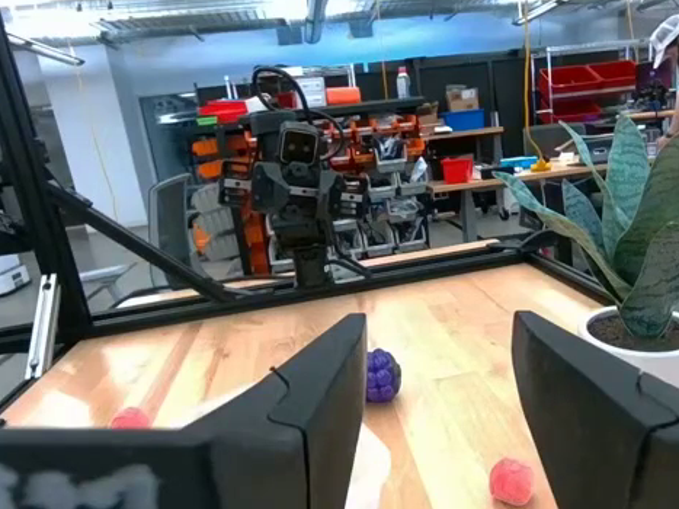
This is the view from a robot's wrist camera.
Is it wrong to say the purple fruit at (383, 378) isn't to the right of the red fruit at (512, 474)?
No.
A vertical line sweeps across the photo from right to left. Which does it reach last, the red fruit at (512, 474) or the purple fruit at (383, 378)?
The purple fruit.
